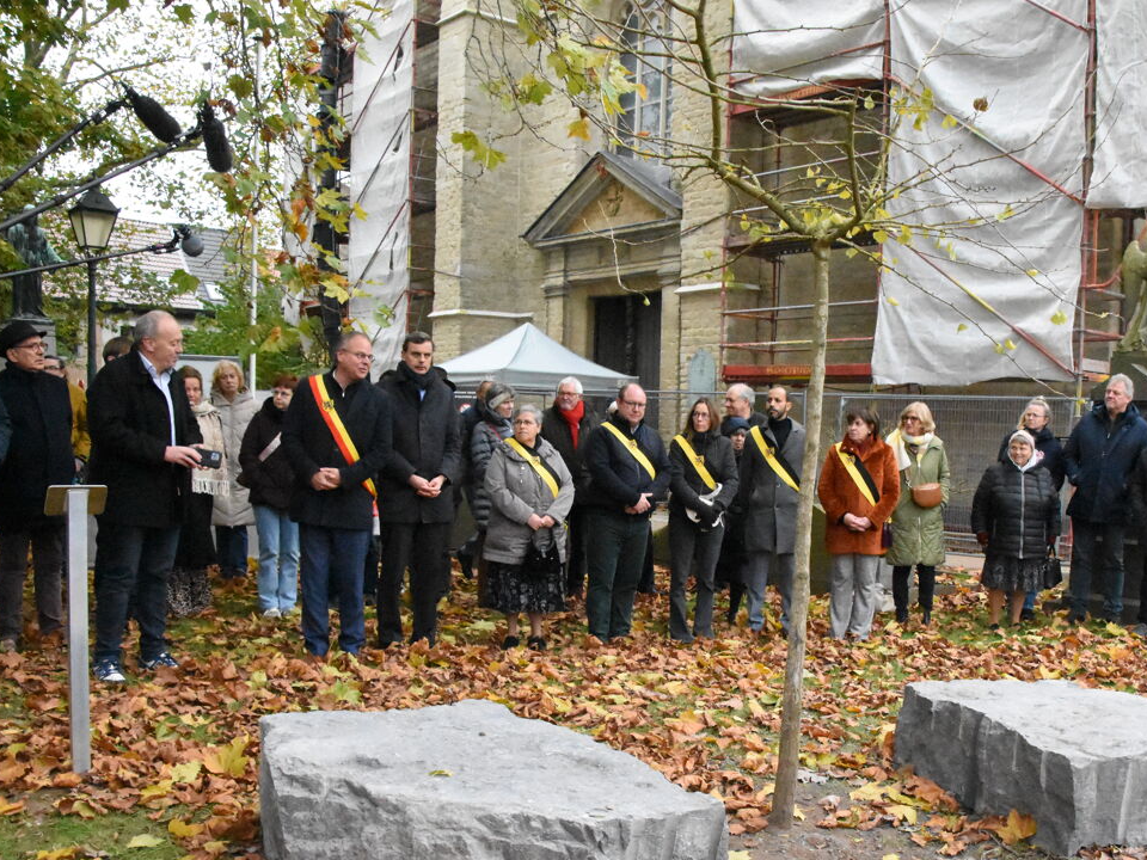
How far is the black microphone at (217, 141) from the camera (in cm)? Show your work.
Edge pixels: (205, 101), (225, 173)
True size across the line of sight ≈ 40.2 cm
Apparent size = √((225 − 205)² + (173 − 101)²) = 75 px
Focal length ≈ 1140 px
Depth = focal length × true size ÷ apparent size = 1140 × 40.2 ÷ 75 = 611.0 cm
